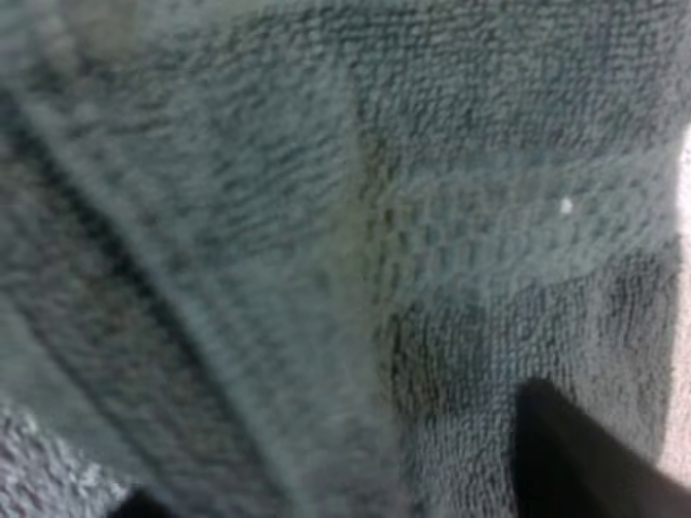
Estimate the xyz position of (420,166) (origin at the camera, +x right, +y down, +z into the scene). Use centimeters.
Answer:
(1.0, -1.7, 10.4)

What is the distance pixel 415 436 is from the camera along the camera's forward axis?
4.88 inches

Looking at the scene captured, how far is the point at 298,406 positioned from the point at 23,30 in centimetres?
6.5

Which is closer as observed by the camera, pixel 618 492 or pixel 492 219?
pixel 618 492

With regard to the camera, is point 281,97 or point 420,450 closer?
point 281,97

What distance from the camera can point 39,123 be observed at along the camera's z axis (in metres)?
0.078

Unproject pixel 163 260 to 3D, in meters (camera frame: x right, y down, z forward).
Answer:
(-0.026, -0.001, 0.089)

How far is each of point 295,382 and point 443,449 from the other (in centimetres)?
3.9

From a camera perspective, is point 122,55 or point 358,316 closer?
point 122,55

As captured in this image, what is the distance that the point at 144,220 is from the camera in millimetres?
86

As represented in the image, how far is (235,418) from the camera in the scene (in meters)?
0.101

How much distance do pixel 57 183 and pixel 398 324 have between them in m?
0.057

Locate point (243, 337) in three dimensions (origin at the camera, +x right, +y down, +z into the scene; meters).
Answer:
(-0.017, 0.010, 0.098)

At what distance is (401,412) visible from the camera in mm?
120

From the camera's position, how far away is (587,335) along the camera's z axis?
0.139 m

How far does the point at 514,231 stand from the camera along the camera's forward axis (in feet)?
0.388

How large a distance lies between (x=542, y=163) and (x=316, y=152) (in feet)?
0.144

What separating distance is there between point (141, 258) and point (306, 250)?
2.4 cm

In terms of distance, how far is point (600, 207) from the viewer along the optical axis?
0.129 m

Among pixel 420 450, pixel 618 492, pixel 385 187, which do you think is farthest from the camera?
pixel 420 450

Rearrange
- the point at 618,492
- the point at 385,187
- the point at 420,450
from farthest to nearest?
the point at 420,450
the point at 385,187
the point at 618,492

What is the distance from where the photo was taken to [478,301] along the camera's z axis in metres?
0.120
